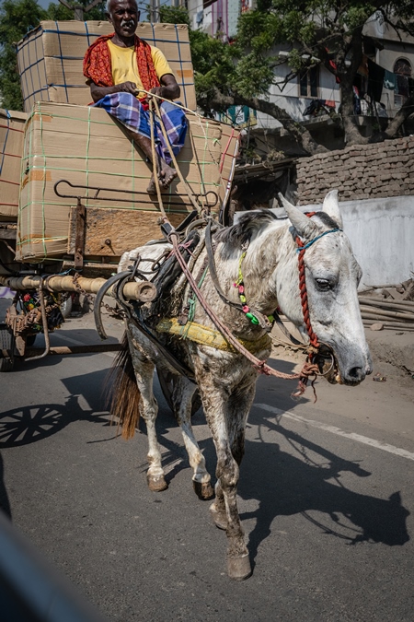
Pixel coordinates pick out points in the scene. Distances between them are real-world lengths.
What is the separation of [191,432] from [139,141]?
7.30 ft

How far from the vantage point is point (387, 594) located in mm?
2627

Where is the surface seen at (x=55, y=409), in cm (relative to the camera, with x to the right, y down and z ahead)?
(-150, 98, 548)

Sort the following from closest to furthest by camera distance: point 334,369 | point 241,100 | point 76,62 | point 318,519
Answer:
point 334,369 < point 318,519 < point 76,62 < point 241,100

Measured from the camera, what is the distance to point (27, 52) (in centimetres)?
539

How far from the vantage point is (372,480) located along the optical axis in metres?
3.90

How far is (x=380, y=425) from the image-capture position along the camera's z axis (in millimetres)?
5172

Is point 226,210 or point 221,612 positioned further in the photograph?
point 226,210

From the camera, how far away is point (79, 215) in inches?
155

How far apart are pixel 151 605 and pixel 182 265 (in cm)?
174

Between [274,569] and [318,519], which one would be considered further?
[318,519]

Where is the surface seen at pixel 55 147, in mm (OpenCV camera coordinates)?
(-1095, -1178, 3990)

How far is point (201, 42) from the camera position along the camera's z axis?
55.6 feet

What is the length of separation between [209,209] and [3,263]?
238cm

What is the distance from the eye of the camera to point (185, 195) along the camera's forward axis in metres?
4.48

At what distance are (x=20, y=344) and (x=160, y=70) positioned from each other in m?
2.67

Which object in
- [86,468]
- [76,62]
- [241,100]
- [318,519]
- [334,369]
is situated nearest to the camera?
[334,369]

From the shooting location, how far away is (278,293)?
2.71 metres

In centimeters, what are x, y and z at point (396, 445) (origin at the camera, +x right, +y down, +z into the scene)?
(157, 111, 457)

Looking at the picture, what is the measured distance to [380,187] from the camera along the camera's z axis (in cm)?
1316

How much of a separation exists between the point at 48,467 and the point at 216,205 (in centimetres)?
243

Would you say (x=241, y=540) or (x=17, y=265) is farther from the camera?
(x=17, y=265)

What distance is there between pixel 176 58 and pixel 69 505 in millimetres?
4198
